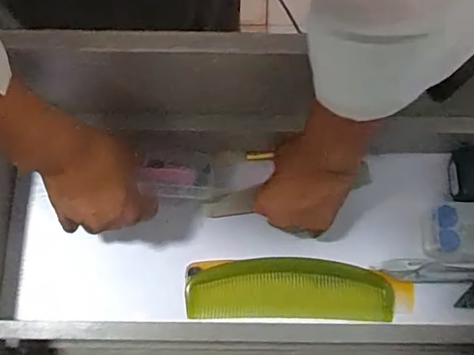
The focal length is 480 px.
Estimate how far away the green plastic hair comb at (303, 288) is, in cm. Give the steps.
Edge pixels: (185, 287), (393, 289)
Actual span ≈ 20.1 cm
Apparent span = √((393 − 185)² + (289 − 287)²) = 208 px
Distance from the camera = focal length × actual span ÷ apparent span = 480 × 20.1 ÷ 208 = 46.4 cm
